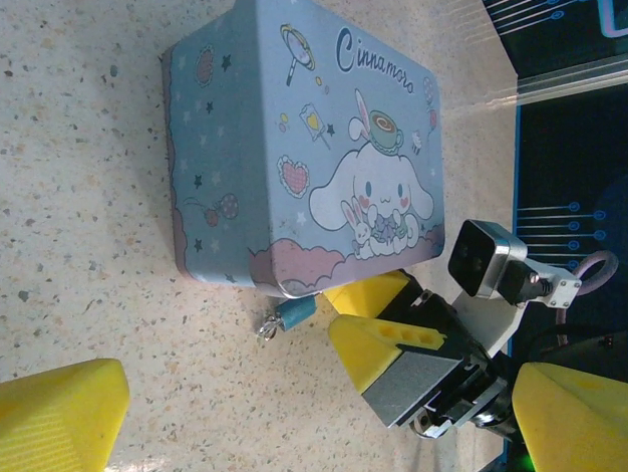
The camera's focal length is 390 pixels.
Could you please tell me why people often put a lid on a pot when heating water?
A lid keeps the heat in, so the water warms up faster.

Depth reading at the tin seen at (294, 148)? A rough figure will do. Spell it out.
Sixteen centimetres

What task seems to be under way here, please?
A robot appears to be handling or getting ready to handle the decorated box with its grippers.

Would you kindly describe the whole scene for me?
A pale blue box with cartoon artwork and the word Cinnamoroll-style lettering sits on a speckled light surface. Beside it is a second gripper with yellow fingers and a small camera, near a little blue piece with a metal end. Dark panels with blue line markings are visible at the right.

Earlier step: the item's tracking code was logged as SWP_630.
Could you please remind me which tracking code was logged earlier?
SWP_630

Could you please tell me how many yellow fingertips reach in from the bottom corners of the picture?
Two fingertips

